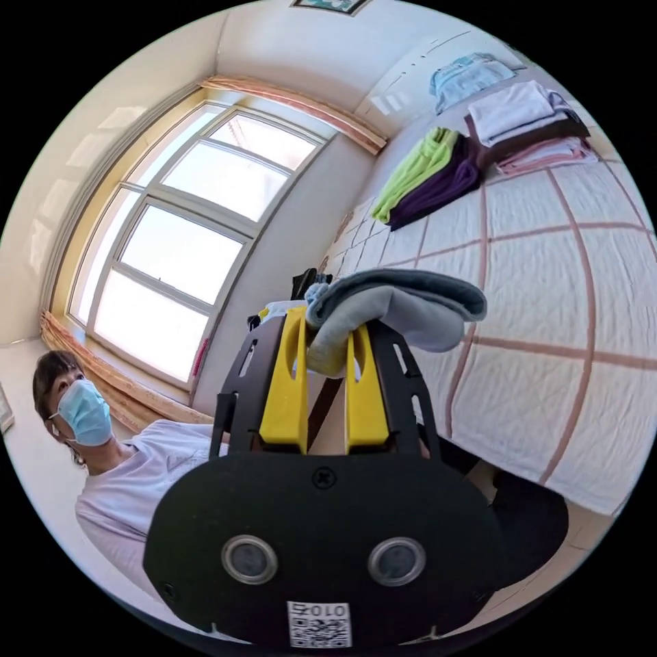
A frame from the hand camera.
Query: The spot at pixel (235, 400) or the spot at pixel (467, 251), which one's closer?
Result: the spot at pixel (235, 400)
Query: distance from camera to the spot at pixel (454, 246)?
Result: 29.3 cm
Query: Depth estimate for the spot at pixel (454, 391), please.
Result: 22.4 cm
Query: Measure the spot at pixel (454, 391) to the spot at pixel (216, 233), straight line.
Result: 152.8 cm
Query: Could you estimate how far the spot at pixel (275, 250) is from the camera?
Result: 113.4 cm
